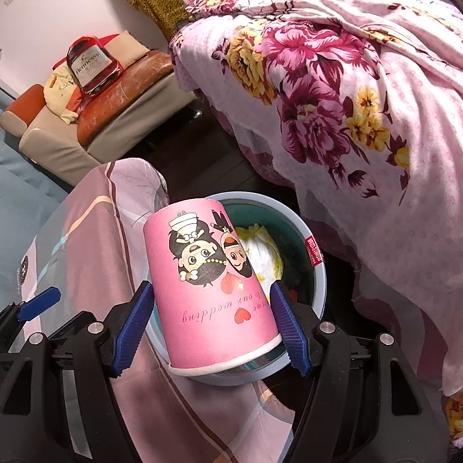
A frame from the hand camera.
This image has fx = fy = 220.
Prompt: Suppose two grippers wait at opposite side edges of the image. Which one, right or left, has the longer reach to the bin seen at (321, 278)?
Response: left

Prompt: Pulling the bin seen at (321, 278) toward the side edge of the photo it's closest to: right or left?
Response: right

